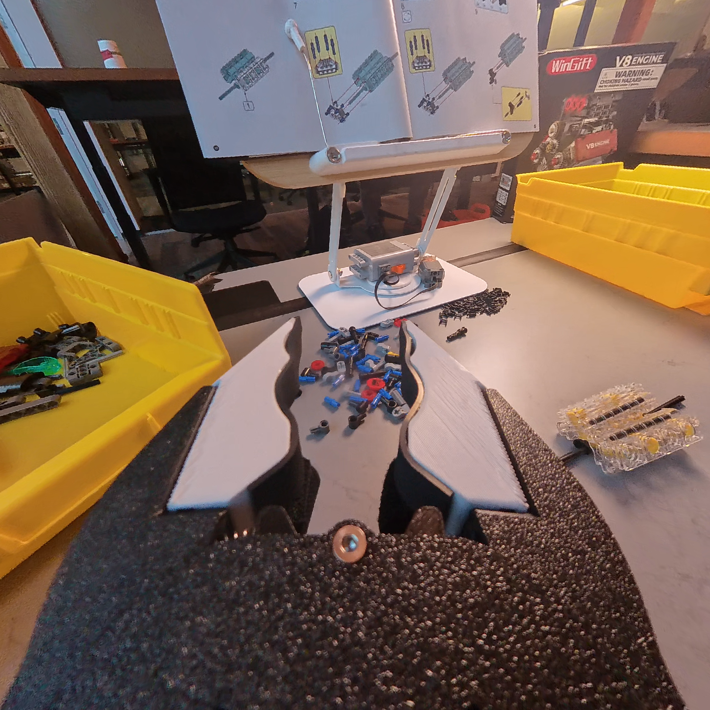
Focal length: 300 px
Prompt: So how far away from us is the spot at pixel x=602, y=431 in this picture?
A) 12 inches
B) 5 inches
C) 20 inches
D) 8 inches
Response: D)

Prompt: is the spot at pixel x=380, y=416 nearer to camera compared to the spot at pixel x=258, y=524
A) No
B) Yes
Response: A)

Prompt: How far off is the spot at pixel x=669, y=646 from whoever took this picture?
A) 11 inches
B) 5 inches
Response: B)

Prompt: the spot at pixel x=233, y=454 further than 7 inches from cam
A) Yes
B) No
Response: B)

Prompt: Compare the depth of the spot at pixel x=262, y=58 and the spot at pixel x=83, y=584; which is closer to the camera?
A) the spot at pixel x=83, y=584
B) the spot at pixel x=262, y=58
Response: A)

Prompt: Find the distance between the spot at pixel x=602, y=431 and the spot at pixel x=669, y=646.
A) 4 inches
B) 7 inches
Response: A)

